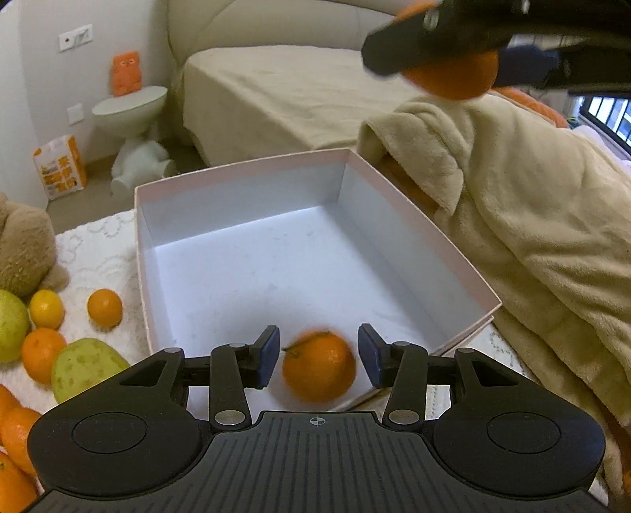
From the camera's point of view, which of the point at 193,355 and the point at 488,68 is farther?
the point at 193,355

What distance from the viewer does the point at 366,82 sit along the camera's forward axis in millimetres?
648

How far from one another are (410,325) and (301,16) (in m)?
1.427

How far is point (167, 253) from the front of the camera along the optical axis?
0.761 ft

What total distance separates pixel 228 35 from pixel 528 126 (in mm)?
1214

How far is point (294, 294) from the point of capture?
0.735 feet

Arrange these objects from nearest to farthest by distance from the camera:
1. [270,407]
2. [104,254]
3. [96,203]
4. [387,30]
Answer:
1. [387,30]
2. [270,407]
3. [104,254]
4. [96,203]

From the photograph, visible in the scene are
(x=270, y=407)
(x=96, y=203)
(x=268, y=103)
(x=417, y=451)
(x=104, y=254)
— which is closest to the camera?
(x=417, y=451)

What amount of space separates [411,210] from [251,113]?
1.511 ft

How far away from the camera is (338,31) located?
1.152m

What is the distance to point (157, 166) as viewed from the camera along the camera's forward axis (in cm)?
111.4

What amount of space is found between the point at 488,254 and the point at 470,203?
49 mm

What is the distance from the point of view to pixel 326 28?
1.112m

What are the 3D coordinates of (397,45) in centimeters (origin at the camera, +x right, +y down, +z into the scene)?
(2.7, -7.0, 7.5)

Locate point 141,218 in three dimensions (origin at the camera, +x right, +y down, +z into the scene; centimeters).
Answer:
(-12.8, -3.0, 18.8)

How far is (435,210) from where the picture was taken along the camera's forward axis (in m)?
0.261

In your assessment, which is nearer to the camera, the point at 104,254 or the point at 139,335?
the point at 139,335

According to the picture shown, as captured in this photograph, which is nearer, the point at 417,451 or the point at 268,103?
the point at 417,451

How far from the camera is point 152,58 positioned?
96.5cm

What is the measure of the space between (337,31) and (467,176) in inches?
55.39

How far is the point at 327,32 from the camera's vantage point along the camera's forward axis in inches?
44.49

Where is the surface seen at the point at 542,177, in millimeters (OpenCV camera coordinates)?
(201, -74, 197)

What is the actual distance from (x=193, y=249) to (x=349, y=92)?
0.462 m
